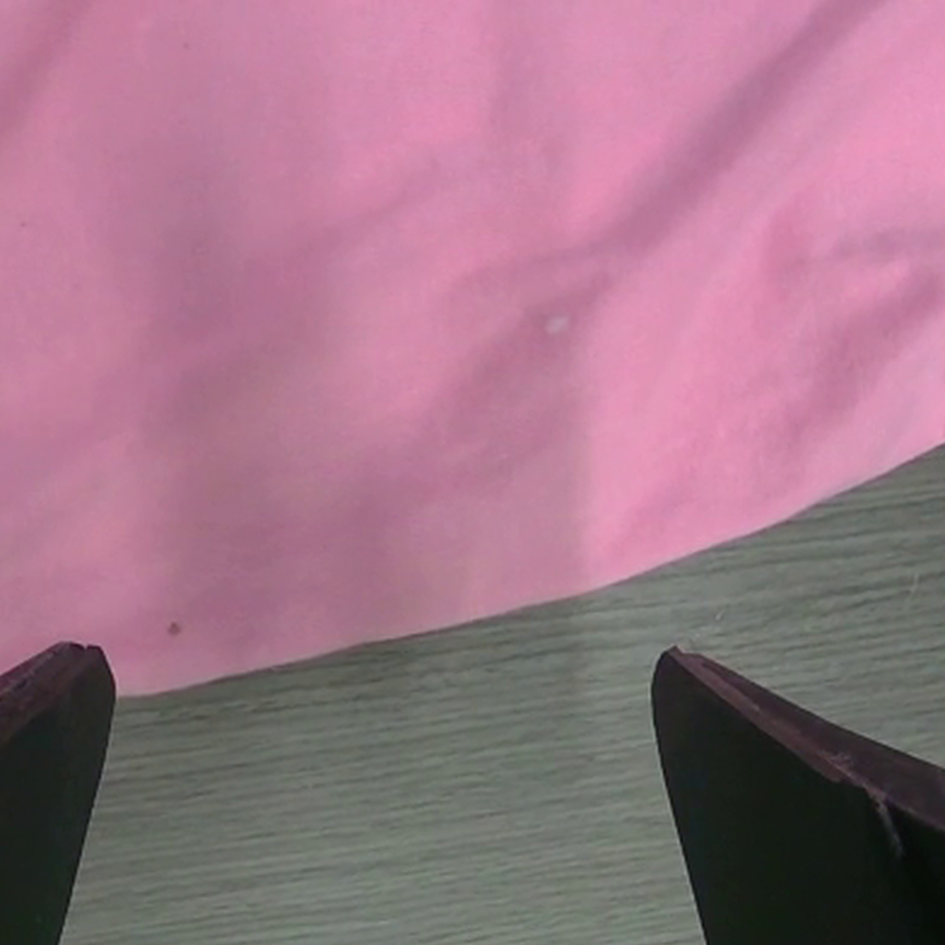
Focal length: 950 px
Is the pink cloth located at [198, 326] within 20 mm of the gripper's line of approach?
no

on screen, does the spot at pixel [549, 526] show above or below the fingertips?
above

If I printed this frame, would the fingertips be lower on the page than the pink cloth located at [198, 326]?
yes

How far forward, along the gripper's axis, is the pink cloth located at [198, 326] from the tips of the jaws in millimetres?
74

